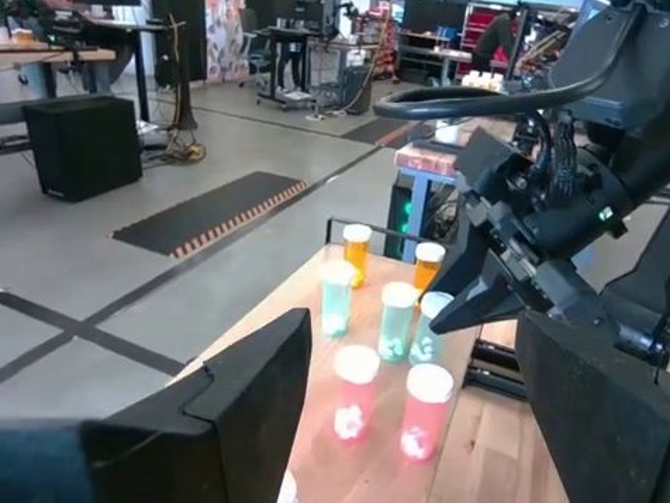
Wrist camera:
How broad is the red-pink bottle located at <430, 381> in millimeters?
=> 25 millimetres
